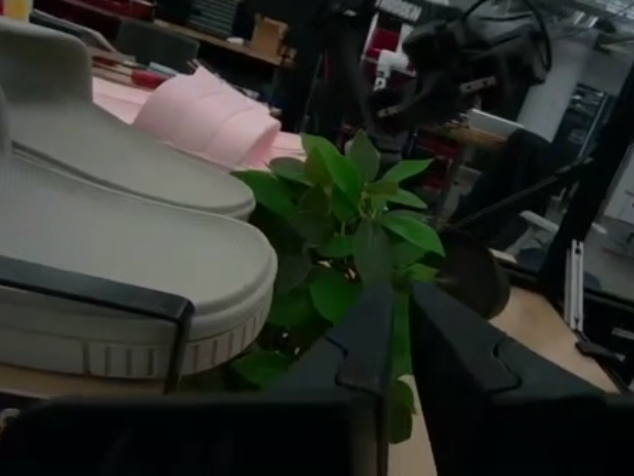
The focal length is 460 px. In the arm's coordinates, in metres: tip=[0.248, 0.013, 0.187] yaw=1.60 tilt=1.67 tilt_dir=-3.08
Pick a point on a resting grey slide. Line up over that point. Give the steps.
Resting grey slide: pixel (69, 134)
Going straight down, the gripper lands at: (347, 441)
Offset right in the picture ≈ -0.174 m
Offset up in the picture ≈ 0.156 m
Picture right, in the arm's axes = (cos(yaw), sin(yaw)) = (cos(1.60), sin(1.60)) = (-0.029, 1.000)
Picture up, in the arm's axes = (-sin(yaw), cos(yaw)) = (-1.000, -0.029)
Move = offset right × picture right + offset up × picture up = -0.174 × (-0.029, 1.000) + 0.156 × (-1.000, -0.029) = (-0.151, -0.179) m
Goal = tip + move = (0.248, 0.013) + (-0.151, -0.179) = (0.097, -0.166) m
Distance to move = √((-0.151)² + (-0.179)²) = 0.234 m
Lined up before moving (within 0.02 m)? 0.234 ≥ 0.02, so no
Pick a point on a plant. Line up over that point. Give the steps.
Plant: pixel (351, 242)
Going straight down, the gripper lands at: (347, 441)
Offset right in the picture ≈ -0.004 m
Offset up in the picture ≈ 0.158 m
Picture right, in the arm's axes = (cos(yaw), sin(yaw)) = (cos(1.60), sin(1.60)) = (-0.029, 1.000)
Picture up, in the arm's axes = (-sin(yaw), cos(yaw)) = (-1.000, -0.029)
Move = offset right × picture right + offset up × picture up = -0.004 × (-0.029, 1.000) + 0.158 × (-1.000, -0.029) = (-0.158, -0.009) m
Goal = tip + move = (0.248, 0.013) + (-0.158, -0.009) = (0.090, 0.004) m
Distance to move = √((-0.158)² + (-0.009)²) = 0.158 m
Lined up before moving (within 0.02 m)? 0.158 ≥ 0.02, so no
